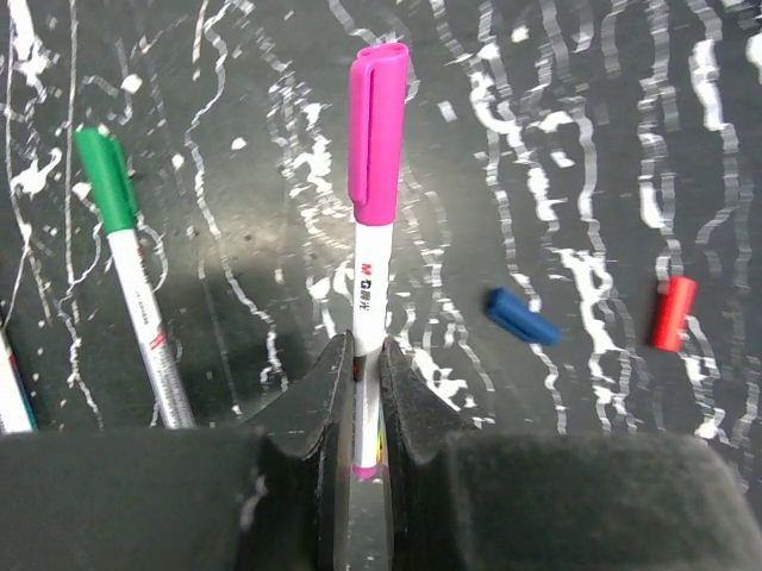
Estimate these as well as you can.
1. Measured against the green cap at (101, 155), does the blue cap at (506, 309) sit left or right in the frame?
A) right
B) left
A
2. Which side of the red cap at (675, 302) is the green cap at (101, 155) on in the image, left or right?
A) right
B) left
B
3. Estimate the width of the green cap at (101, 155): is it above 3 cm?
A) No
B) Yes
A
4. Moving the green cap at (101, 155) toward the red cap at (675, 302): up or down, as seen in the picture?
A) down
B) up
A
